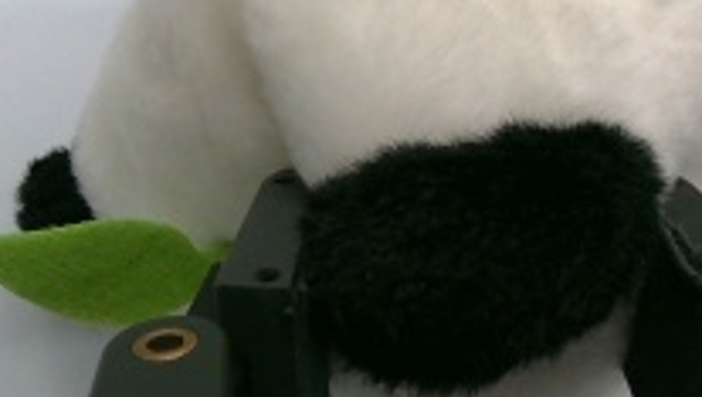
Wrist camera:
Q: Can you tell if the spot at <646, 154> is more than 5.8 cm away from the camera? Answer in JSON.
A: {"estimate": true}
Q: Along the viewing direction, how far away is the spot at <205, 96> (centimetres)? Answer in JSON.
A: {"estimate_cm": 11.0}
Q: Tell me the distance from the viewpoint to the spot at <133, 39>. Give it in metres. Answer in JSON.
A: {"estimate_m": 0.125}
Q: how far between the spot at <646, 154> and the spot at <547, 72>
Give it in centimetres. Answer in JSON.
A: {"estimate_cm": 1.6}
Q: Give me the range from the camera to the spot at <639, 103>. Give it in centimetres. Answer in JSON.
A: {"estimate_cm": 8.5}
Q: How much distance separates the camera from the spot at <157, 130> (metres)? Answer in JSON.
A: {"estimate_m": 0.126}
